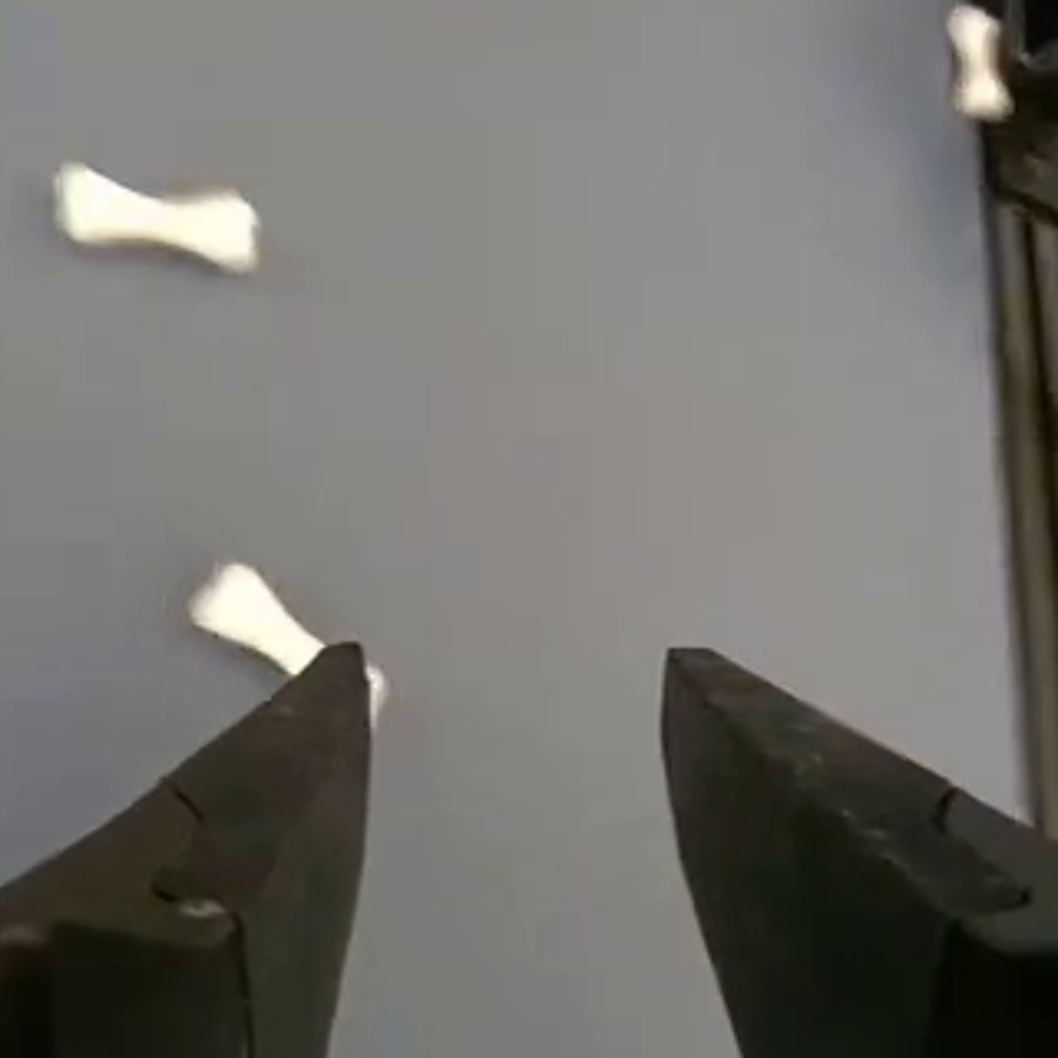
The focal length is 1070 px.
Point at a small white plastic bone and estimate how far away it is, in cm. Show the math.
Pixel: (203, 223)
Endpoints: (58, 201), (256, 237)
Size in the image = √((256 - 58)² + (237 - 201)²) = 201 px
True size ≈ 2.6 cm
Distance from the camera = focal length × true size / size in the image = 1070 × 2.6 / 201 = 13.8 cm
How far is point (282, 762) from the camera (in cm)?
7.7
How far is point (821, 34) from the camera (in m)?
0.215
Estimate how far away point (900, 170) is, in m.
0.214
